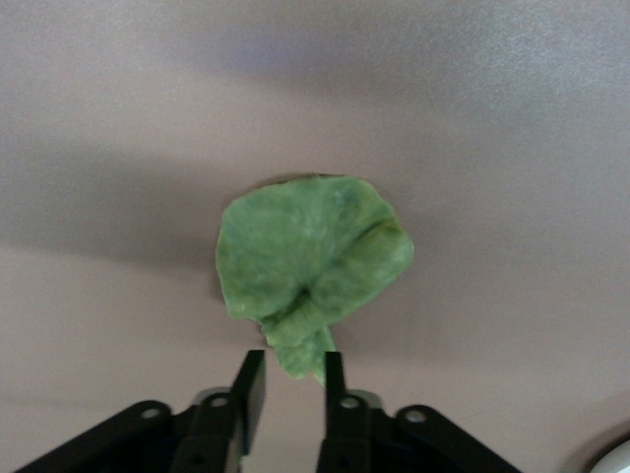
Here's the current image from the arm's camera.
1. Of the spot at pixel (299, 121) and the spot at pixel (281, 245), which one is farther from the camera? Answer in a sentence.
The spot at pixel (281, 245) is farther.
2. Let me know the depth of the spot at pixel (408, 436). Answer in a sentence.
I'd estimate 4 in.
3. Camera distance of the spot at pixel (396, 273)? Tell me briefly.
Looks like 8 in.
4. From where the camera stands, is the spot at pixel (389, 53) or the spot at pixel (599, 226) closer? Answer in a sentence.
The spot at pixel (389, 53) is the nearer one.
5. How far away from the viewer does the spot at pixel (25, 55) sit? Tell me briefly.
Close to 6 in.
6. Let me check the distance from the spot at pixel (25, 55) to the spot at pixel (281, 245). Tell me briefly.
Best guess: 5 in.
